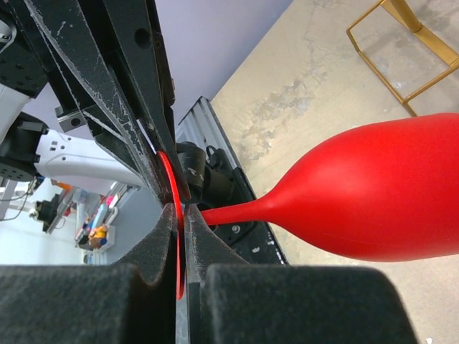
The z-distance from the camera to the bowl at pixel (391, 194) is 130 mm.
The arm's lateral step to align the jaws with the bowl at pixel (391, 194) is 89 mm right.
